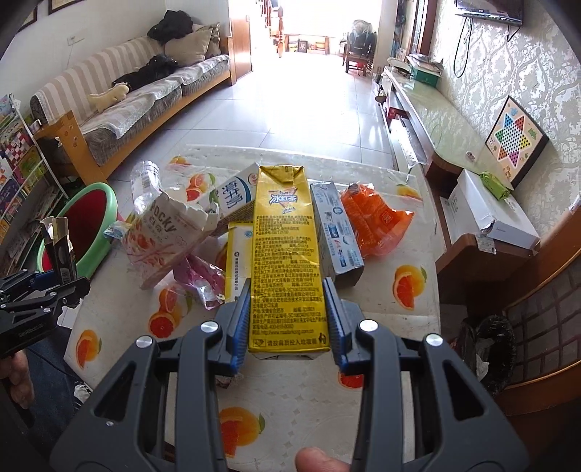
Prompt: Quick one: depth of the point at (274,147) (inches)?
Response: around 49 inches

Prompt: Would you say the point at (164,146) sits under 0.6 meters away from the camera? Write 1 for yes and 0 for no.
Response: 0

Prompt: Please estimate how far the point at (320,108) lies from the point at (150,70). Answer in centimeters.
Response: around 143 centimeters

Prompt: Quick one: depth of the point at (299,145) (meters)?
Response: around 1.26 meters

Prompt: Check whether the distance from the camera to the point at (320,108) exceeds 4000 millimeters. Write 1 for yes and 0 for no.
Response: 0

